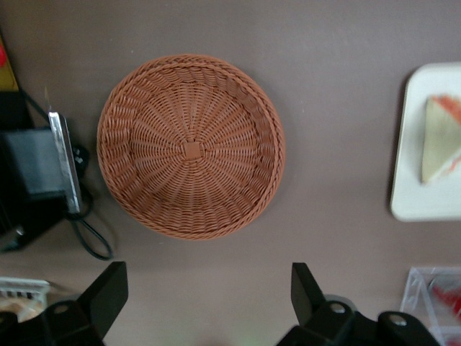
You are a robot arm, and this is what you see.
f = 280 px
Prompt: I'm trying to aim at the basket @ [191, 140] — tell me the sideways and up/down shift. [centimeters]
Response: 5.5 cm left and 6.2 cm up to line up with the basket @ [191, 140].

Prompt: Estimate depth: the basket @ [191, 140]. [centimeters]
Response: I'd estimate 46.9 cm.

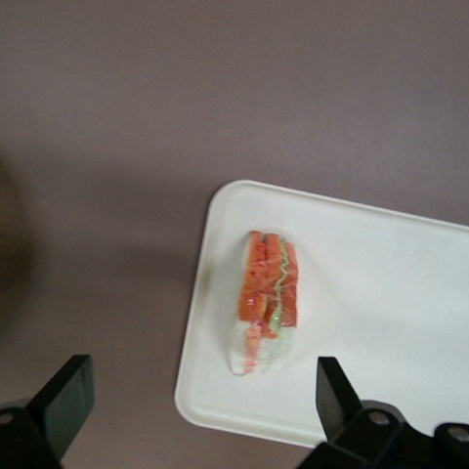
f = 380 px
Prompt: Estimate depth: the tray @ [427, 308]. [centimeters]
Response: I'd estimate 37.4 cm.

